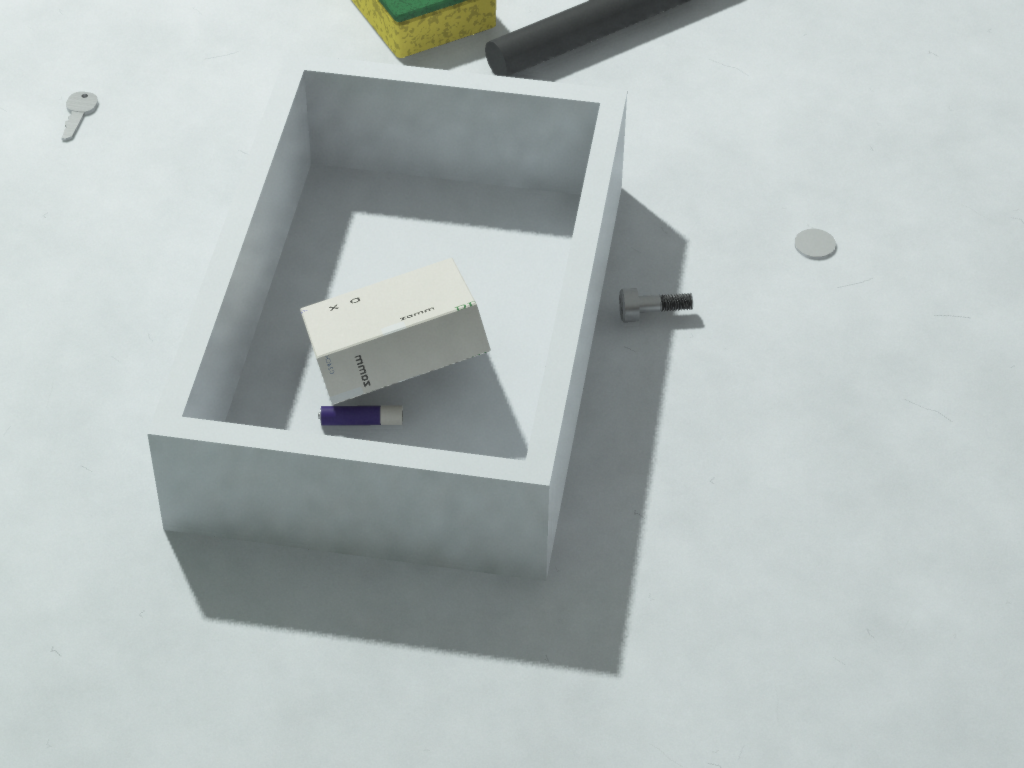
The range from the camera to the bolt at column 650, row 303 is 125.5 centimetres.
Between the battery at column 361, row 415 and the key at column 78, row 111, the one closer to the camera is the battery.
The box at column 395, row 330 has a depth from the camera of 116.9 centimetres.
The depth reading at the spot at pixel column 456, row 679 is 109.7 centimetres.
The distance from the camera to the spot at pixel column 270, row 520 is 113.8 centimetres.
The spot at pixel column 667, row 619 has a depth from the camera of 112.2 centimetres.
